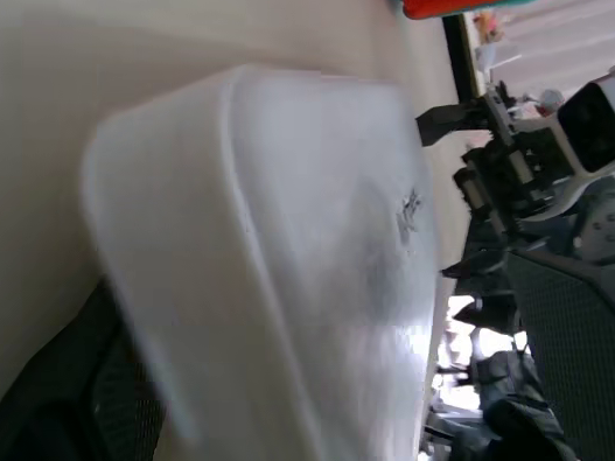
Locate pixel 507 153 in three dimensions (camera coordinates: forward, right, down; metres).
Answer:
(0.255, 0.112, -0.043)

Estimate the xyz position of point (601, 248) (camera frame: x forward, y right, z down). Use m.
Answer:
(0.270, 0.178, 0.011)

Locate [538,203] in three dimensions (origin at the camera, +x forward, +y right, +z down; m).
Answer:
(0.245, 0.126, -0.015)

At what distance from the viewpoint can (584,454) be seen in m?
0.070

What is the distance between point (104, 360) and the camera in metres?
0.056

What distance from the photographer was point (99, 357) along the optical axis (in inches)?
2.22

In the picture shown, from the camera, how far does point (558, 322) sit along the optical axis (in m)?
0.076

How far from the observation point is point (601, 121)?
21.9cm

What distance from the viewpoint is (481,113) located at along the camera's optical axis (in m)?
0.275

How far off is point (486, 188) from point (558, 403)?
194mm

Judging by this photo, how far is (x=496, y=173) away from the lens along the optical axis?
256mm

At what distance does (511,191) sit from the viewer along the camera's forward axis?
250 millimetres

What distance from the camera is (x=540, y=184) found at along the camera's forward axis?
9.64 inches

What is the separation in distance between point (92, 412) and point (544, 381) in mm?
74
